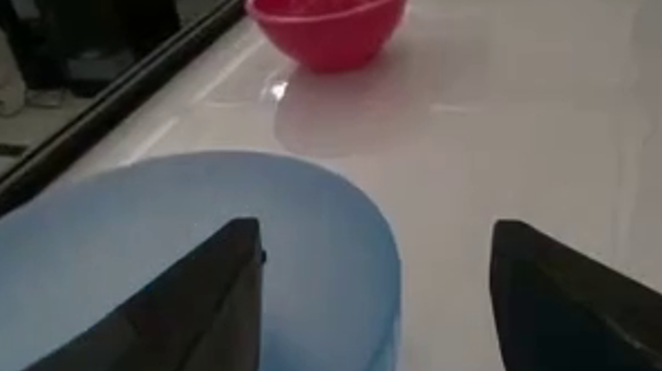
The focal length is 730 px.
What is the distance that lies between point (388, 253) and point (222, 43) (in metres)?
0.403

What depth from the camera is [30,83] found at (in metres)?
2.860

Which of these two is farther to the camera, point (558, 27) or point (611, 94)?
point (558, 27)

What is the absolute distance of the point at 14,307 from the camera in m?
0.276

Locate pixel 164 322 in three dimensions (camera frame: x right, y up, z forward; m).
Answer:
(-0.016, -0.013, 0.072)

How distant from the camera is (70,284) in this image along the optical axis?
289mm

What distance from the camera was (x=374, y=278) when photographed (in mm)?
241

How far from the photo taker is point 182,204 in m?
0.302

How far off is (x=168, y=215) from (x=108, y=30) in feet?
7.915

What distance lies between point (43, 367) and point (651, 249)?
29.2 cm

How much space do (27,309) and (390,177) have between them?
0.189m

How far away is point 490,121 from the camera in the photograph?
0.416 metres

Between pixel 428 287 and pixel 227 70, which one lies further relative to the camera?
pixel 227 70

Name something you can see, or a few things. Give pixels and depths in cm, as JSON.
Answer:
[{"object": "light blue bowl", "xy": [52, 307], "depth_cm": 28.4}]

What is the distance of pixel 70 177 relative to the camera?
0.444 meters

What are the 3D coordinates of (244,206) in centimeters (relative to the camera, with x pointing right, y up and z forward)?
(-3.5, -0.8, 29.8)

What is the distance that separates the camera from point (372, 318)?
0.241m

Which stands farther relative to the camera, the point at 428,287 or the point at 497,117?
the point at 497,117
